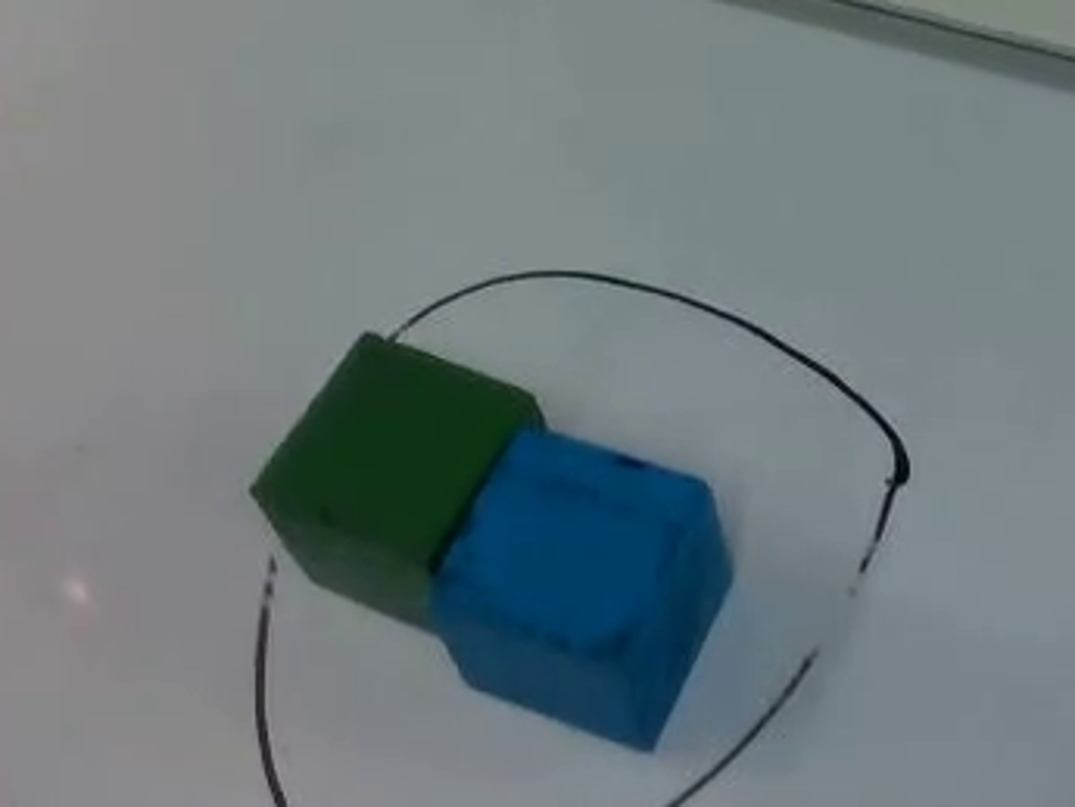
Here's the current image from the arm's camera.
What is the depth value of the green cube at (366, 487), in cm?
44.2 centimeters
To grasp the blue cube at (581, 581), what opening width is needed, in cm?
6.5 centimeters
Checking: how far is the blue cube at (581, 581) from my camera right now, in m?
0.423 meters
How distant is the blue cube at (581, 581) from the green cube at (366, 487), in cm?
5.8 centimeters
